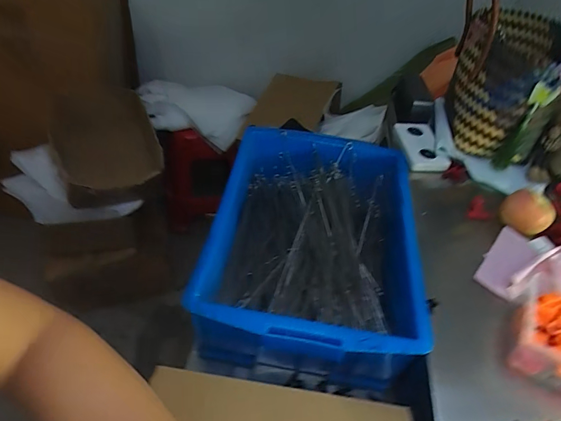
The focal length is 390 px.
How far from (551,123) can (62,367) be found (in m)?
0.84

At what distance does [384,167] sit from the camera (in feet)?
2.45

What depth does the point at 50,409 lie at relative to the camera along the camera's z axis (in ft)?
0.86

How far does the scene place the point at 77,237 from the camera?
47.61 inches

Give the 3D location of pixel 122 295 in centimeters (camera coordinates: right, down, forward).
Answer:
(-55.6, 30.1, 135.9)

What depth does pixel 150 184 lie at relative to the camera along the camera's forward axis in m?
1.17

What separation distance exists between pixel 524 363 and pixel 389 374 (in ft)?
0.59

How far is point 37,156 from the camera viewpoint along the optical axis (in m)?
1.19

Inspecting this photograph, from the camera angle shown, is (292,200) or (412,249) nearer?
(412,249)

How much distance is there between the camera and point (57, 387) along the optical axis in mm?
264

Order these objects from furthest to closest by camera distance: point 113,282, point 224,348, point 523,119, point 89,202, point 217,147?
point 217,147, point 113,282, point 89,202, point 523,119, point 224,348

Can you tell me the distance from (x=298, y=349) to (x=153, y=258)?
1.04 metres

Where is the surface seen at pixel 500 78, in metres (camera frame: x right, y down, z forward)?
(0.391, -0.235, 0.685)

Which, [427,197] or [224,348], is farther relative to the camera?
[427,197]

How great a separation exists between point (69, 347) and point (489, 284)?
0.51 meters

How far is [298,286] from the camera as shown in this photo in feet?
2.00

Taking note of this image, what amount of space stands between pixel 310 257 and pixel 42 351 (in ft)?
1.37

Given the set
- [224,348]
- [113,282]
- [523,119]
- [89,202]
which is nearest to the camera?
[224,348]

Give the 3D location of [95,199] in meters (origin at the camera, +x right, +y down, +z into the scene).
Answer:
(-0.543, -0.032, 1.133)

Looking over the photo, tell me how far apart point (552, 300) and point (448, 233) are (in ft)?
1.16

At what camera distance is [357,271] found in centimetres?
60.6

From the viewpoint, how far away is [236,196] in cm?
68.4
